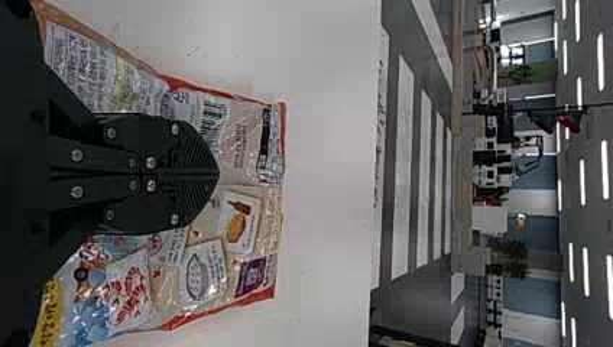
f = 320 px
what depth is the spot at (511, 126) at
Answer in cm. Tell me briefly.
About 869.9 cm.
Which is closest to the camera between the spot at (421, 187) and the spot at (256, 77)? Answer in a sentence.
The spot at (256, 77) is closer.
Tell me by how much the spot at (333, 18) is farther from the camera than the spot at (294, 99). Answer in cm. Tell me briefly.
Just about 8.0 cm.
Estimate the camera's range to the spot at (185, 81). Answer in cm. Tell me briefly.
Estimated at 23.5 cm.
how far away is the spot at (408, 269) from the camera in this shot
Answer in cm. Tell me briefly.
About 344.7 cm.
